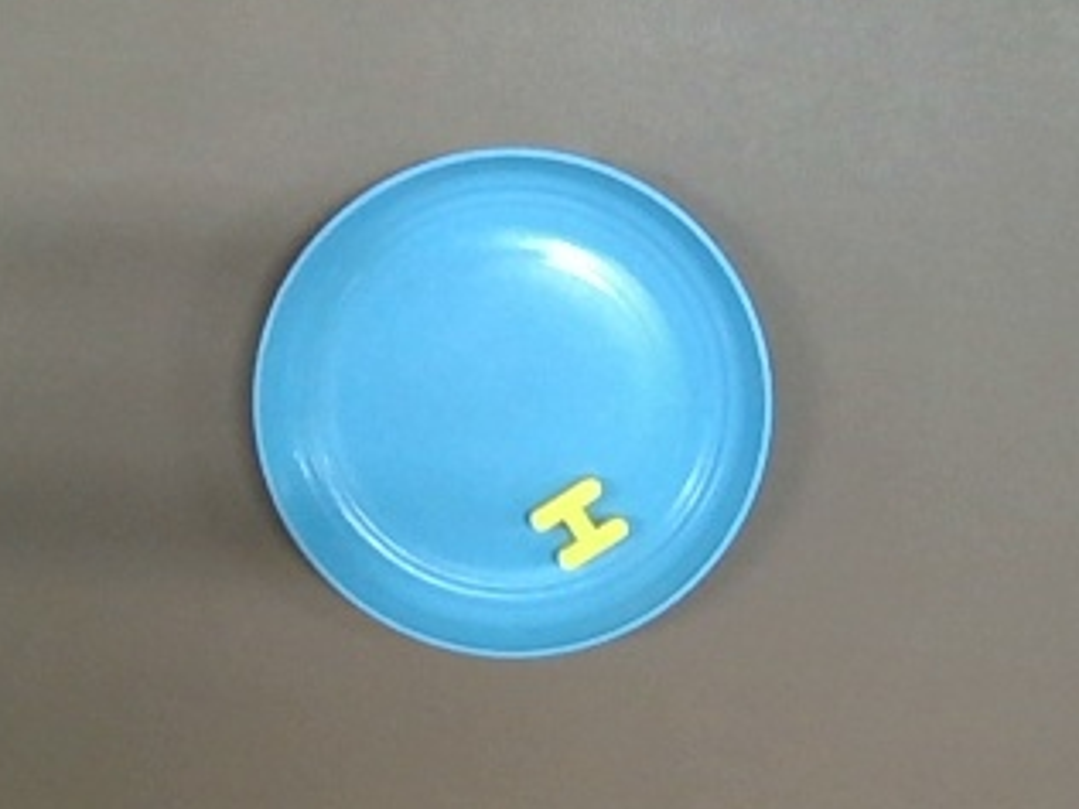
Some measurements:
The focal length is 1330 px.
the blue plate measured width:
8 in
